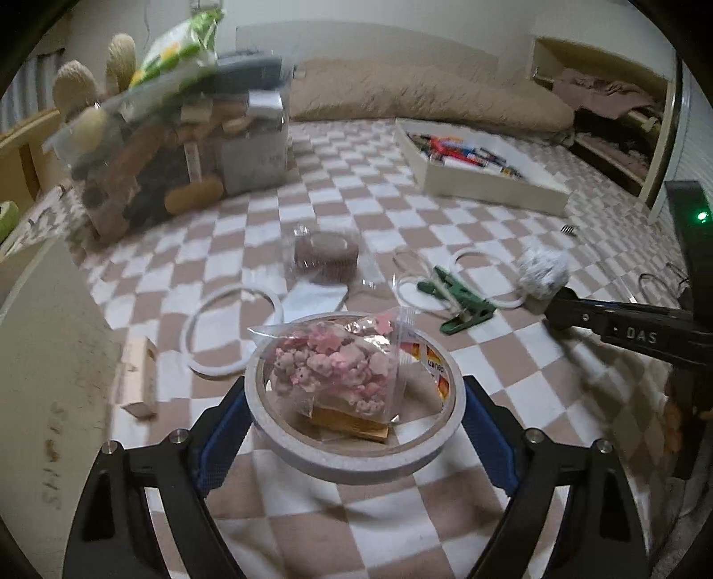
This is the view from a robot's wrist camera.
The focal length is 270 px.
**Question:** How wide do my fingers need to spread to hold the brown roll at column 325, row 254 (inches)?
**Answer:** approx. 1.9 inches

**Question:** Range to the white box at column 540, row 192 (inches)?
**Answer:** approx. 12.8 inches

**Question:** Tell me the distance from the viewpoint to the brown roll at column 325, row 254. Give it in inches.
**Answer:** approx. 7.9 inches

